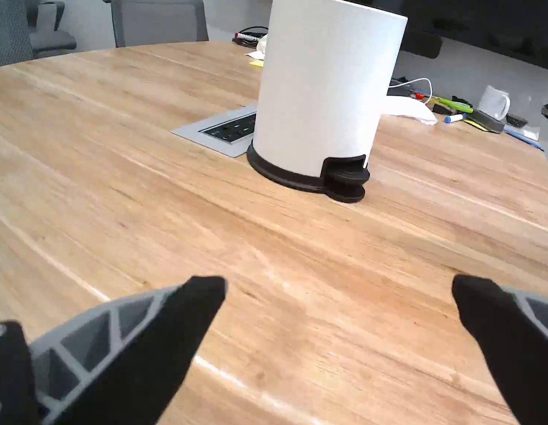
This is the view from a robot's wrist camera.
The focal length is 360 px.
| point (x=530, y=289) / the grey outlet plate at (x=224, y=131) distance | 49 centimeters. |
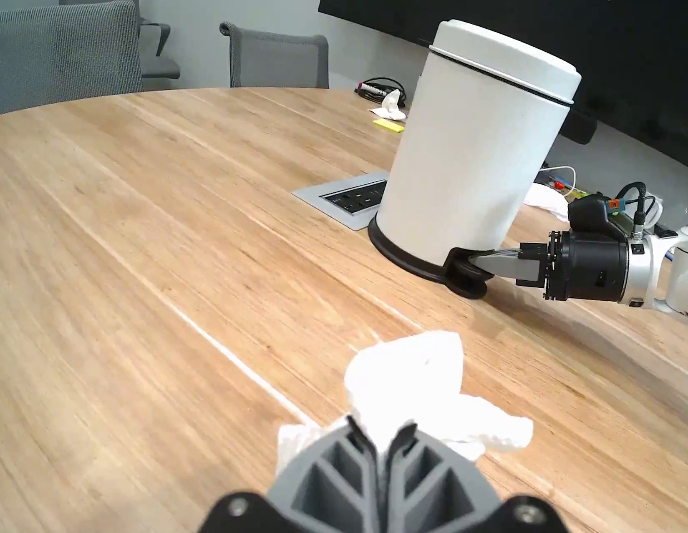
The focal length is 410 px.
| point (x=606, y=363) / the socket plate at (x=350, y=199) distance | 42 centimeters. |
